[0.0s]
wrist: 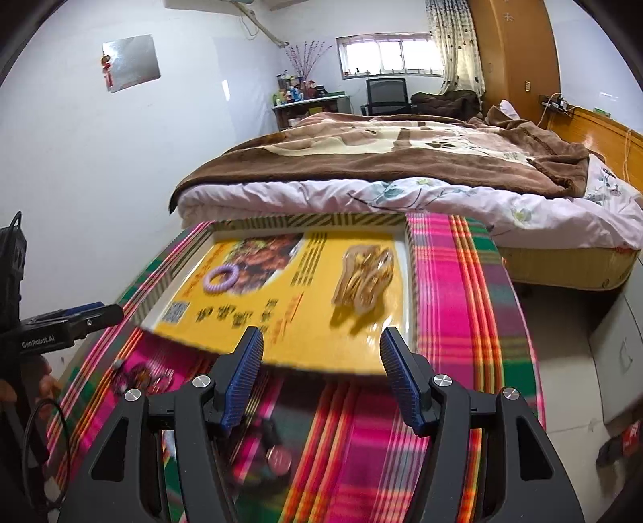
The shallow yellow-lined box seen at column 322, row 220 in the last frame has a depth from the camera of 36 cm.
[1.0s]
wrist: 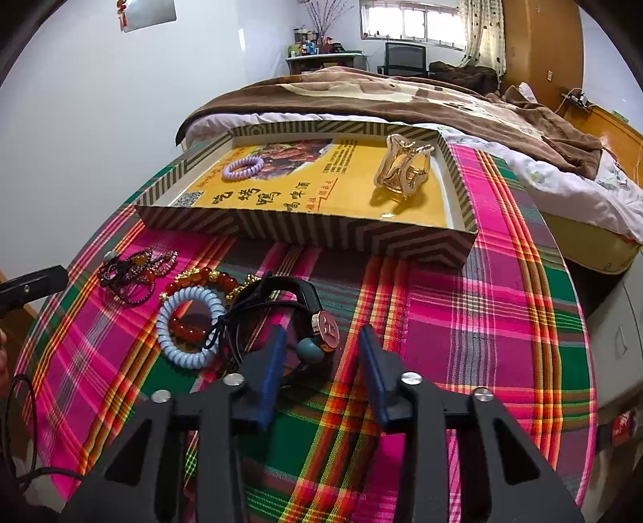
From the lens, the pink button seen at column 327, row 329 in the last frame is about 12 cm away.
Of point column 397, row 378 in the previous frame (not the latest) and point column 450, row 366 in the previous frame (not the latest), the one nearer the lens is point column 397, row 378 in the previous frame (not the latest).
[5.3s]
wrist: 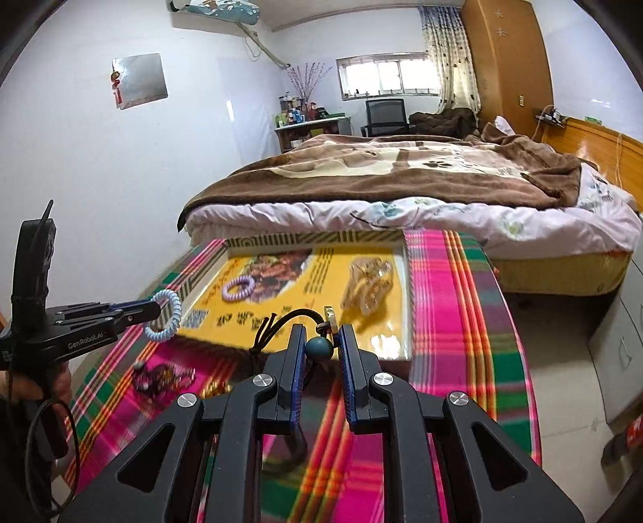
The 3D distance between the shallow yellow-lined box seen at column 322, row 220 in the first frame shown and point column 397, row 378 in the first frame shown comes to 29 cm.
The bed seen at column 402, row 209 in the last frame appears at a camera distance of 63 cm.
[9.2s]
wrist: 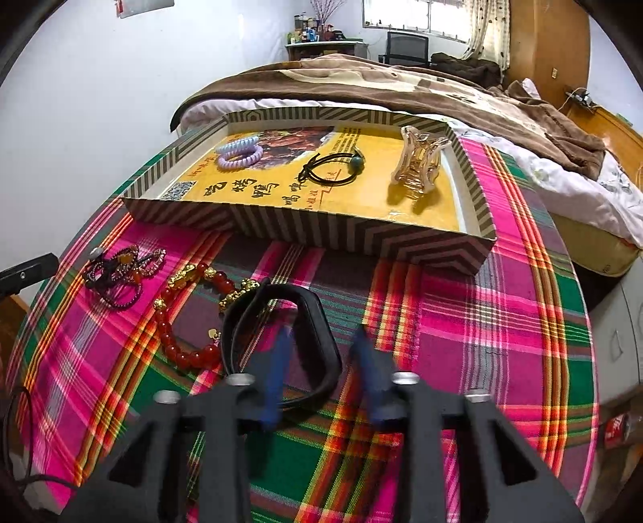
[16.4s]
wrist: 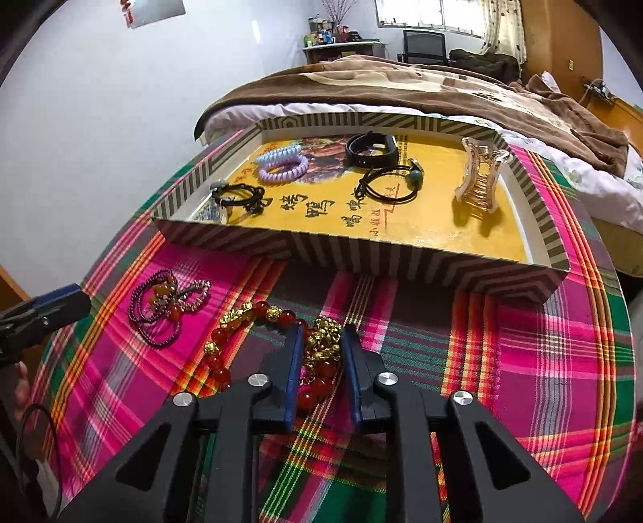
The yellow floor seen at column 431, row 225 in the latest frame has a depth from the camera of 17 cm.
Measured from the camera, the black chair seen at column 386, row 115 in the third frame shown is 223 cm away.
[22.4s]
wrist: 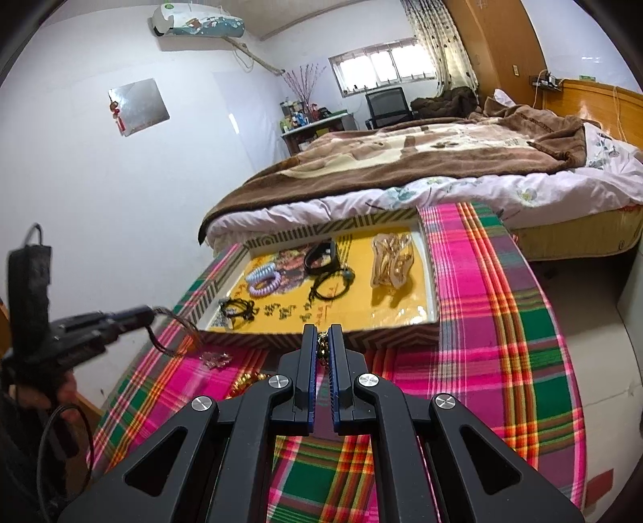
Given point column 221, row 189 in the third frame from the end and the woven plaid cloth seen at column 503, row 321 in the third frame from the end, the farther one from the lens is point column 221, row 189 in the third frame from the end.
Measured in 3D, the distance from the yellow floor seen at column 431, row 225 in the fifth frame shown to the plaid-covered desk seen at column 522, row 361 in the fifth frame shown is 11 cm.
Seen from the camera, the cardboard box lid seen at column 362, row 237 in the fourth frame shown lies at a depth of 15 cm.
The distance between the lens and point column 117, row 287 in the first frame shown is 107 cm.
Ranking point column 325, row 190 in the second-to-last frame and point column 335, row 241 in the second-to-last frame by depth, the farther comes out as point column 325, row 190 in the second-to-last frame.
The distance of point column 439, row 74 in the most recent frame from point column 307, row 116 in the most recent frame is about 159 cm.
